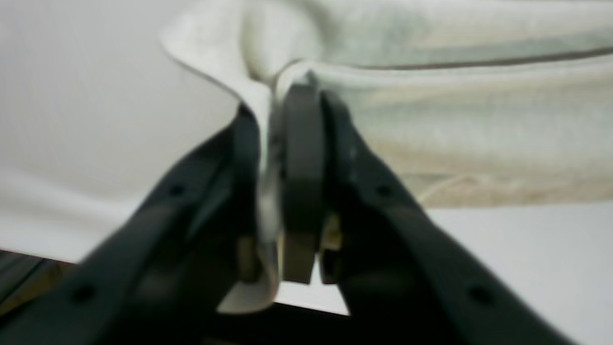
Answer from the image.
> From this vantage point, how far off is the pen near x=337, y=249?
The camera can't see the pen from here.
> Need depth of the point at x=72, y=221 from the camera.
226mm
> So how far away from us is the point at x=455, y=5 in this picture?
144mm
